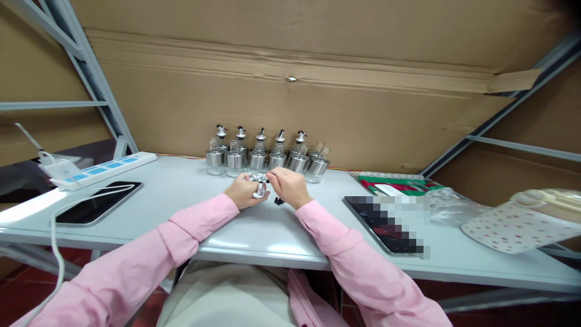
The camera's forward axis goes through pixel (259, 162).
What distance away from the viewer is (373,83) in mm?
384

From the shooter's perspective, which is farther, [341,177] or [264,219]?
[341,177]

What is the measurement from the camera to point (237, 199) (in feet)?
0.930

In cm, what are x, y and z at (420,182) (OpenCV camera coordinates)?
(58.5, 9.5, 51.9)

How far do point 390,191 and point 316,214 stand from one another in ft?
1.168

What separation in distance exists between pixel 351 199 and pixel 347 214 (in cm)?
5.5

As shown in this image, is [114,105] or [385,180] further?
[385,180]

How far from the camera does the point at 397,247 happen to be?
0.891 feet

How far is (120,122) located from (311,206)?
663 millimetres

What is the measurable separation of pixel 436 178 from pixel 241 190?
2.618 ft

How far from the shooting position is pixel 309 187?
0.455 metres

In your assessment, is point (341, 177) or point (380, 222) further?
point (341, 177)

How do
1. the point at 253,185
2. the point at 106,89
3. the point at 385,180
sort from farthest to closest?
the point at 385,180 > the point at 106,89 > the point at 253,185

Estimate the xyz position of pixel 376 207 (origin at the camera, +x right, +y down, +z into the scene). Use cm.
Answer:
(27.3, 13.8, 33.3)

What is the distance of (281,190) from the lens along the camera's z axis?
0.267 meters

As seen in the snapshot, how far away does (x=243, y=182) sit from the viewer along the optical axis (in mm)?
298

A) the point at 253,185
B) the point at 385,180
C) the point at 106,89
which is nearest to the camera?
the point at 253,185

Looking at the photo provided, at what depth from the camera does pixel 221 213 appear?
265mm

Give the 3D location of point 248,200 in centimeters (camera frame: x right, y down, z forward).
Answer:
(-2.2, 10.1, 28.8)

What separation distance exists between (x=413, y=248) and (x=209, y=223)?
0.388 meters

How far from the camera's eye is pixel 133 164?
444 millimetres

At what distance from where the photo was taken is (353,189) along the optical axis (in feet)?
1.448

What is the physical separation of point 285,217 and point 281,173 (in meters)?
0.144
